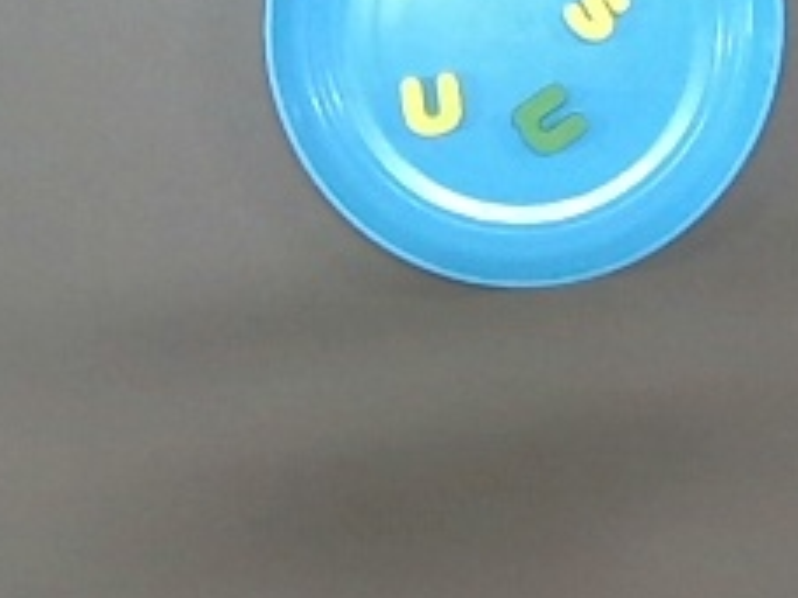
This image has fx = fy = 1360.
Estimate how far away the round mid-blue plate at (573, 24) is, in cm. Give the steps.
Actual span ≈ 19.6 cm
Edges: (267, 24), (782, 24)
Span in the image = 782 - 267 = 515 px
Depth = focal length × actual span / span in the image = 1360 × 19.6 / 515 = 51.8 cm
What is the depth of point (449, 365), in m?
0.57
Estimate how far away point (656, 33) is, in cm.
53.2
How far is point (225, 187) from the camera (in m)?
0.55
